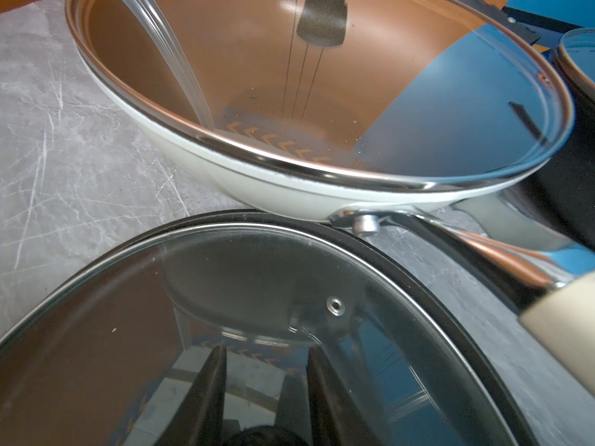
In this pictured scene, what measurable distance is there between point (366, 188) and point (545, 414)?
0.563 ft

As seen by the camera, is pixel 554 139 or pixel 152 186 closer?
pixel 554 139

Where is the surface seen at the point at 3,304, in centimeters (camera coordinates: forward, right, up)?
(11.7, -15.9, -4.2)

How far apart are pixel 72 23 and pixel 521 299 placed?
0.696 ft

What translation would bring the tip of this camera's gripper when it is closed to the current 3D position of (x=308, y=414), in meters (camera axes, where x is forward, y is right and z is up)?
(0.029, 0.016, -0.039)

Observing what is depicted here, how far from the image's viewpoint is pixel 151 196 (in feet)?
0.570

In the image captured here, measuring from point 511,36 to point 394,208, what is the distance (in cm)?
20.2

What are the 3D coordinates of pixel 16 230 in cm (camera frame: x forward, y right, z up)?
(13.8, -17.8, -0.5)

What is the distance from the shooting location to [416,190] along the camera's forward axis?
95 millimetres

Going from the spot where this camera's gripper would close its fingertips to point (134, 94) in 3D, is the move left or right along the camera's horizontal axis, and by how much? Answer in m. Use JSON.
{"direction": "left", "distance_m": 0.050}

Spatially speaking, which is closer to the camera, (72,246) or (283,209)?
(283,209)

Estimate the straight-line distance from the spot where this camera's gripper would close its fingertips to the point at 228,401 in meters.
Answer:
0.049

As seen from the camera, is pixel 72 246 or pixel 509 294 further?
pixel 72 246

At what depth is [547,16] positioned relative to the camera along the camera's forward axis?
35.1cm

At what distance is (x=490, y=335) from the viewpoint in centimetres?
17.6

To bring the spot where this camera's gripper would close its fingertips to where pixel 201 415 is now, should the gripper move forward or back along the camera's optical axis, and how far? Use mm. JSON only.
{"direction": "back", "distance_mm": 33}

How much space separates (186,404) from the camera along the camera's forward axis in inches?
2.65

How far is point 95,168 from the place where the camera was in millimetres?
175

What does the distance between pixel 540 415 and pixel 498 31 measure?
24.8cm

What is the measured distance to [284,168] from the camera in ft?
0.283

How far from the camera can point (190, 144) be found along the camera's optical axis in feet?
0.290

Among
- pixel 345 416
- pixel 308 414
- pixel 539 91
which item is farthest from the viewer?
pixel 539 91

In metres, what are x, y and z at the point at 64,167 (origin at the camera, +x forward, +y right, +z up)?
(0.170, -0.178, 0.040)

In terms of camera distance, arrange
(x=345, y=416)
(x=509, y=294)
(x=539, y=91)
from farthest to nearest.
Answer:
(x=539, y=91) > (x=509, y=294) > (x=345, y=416)

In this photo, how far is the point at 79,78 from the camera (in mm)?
227

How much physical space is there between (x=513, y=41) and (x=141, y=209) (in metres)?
0.297

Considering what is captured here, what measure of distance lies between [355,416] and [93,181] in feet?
0.686
